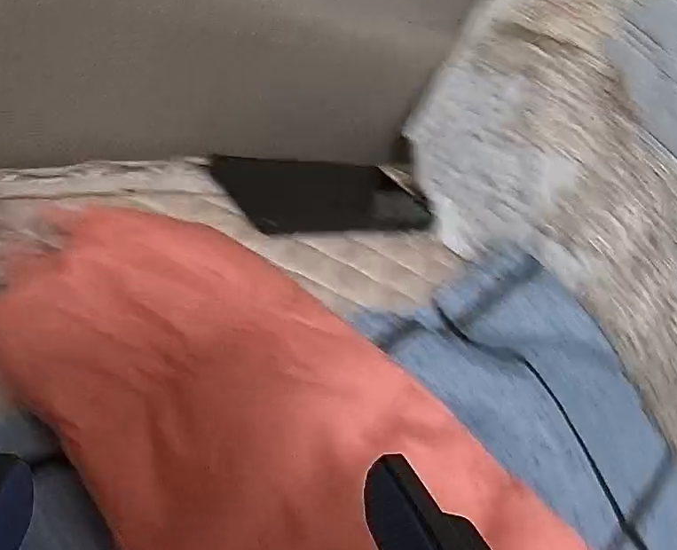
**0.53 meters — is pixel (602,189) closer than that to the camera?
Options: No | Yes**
Yes

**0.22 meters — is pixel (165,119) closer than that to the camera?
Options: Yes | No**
No

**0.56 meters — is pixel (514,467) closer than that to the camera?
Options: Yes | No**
Yes

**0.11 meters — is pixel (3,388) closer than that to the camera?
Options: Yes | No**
No

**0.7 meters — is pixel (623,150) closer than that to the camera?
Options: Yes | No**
Yes

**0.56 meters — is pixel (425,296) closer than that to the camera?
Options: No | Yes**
Yes

